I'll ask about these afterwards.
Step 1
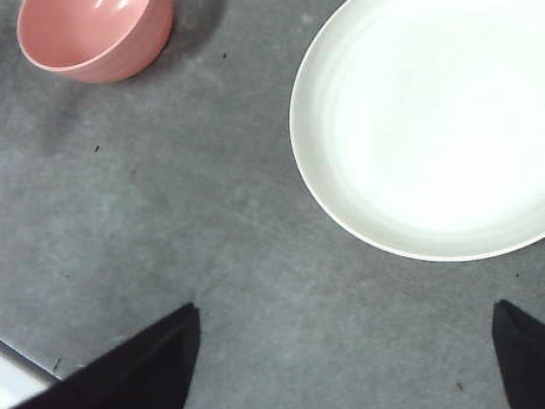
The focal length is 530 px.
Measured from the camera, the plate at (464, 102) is 34 centimeters away.
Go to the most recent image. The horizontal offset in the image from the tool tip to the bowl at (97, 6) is 20 centimeters to the left.
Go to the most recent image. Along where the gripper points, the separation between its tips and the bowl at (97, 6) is 36 centimeters.
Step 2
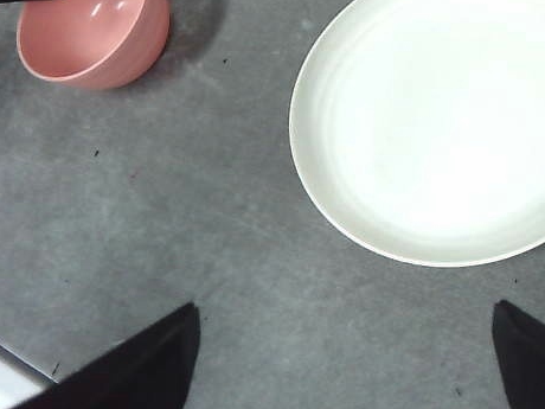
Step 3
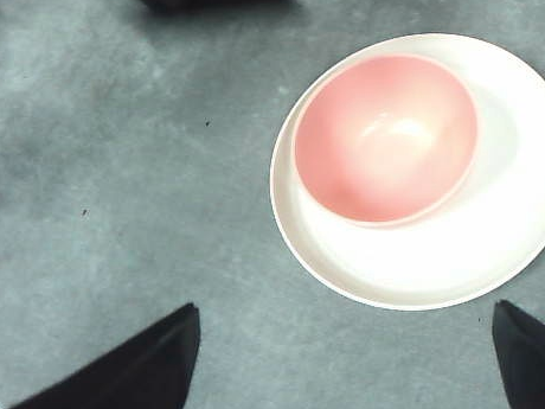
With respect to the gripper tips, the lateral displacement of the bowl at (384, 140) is 3 centimeters to the right.
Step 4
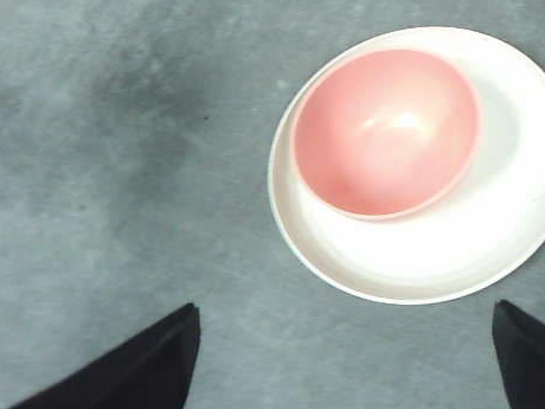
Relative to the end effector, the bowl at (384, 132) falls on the right.
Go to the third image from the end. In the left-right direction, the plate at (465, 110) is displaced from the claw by 8 centimeters to the right.
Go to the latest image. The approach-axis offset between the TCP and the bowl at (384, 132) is 28 centimeters.
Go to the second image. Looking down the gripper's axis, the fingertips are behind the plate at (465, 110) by 23 centimeters.
